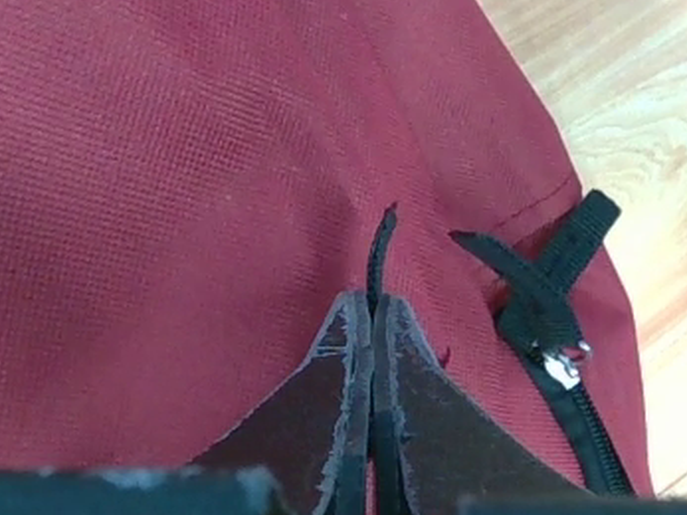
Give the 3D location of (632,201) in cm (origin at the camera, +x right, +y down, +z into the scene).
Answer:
(9.6, -1.9, 28.0)

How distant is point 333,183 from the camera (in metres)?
0.168

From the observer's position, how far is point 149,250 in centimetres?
15.3

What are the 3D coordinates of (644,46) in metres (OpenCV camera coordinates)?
(0.099, -0.069, 0.274)

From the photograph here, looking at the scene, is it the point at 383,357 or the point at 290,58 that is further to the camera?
the point at 290,58

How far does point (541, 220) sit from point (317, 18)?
3.09 inches

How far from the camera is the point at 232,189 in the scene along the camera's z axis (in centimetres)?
15.9

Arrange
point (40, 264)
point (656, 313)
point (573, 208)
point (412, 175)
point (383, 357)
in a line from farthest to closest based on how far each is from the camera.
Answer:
1. point (656, 313)
2. point (573, 208)
3. point (412, 175)
4. point (40, 264)
5. point (383, 357)

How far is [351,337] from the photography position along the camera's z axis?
4.76 inches

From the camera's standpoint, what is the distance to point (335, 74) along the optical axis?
17.4 cm

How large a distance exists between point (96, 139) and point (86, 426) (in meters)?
0.050

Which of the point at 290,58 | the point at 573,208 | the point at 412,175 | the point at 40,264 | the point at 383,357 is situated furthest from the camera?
the point at 573,208

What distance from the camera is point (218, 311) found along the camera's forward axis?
161mm

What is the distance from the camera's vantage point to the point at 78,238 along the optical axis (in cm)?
14.7

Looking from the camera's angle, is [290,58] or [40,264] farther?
[290,58]

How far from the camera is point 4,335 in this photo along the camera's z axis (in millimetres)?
143

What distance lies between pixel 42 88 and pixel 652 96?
0.675 feet

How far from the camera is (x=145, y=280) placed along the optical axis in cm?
15.4

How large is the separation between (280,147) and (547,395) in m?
0.096

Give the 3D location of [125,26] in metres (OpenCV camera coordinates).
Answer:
(-0.038, -0.040, 0.147)

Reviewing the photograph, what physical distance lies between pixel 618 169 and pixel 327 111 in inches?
5.60

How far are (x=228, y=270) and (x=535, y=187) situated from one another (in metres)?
0.087
